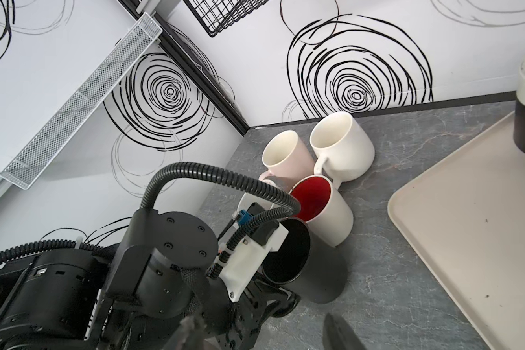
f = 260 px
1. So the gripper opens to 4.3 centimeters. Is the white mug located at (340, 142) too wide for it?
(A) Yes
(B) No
A
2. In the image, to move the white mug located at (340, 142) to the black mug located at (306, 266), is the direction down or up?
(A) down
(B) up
A
